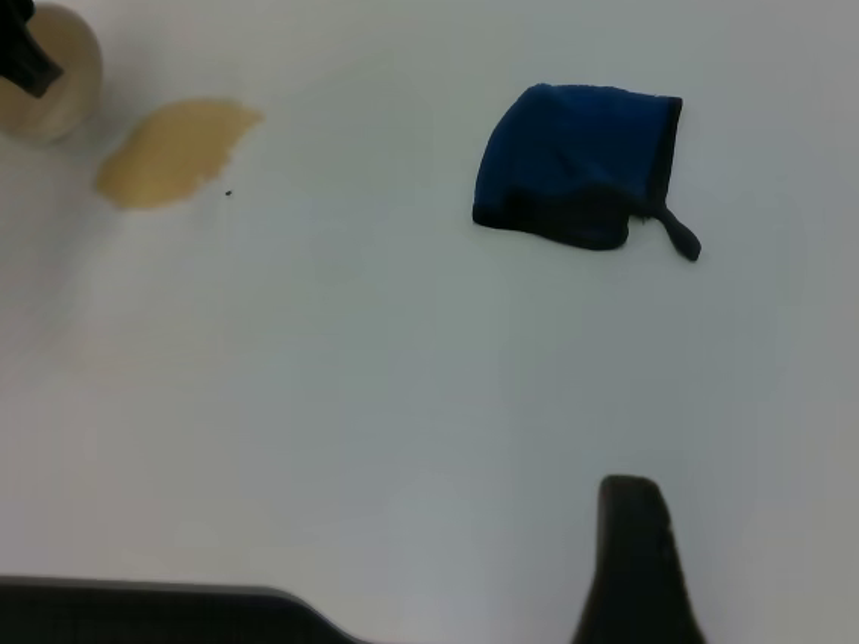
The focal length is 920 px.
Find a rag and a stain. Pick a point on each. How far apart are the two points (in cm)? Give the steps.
Rag: pixel (574, 165), depth ~ 60.2 cm
Stain: pixel (174, 153), depth ~ 61.5 cm
Gap across the image ~ 26.4 cm
Depth gap = 61.5 - 60.2 = 1.3 cm
Total distance = sqrt(gap across the image**2 + depth gap**2) = sqrt(26.4**2 + 1.3**2) = 26.4 cm
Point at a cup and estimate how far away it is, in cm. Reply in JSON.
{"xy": [79, 65], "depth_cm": 58.3}
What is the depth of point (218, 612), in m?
0.454
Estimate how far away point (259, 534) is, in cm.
47.7
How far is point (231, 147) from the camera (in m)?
0.618
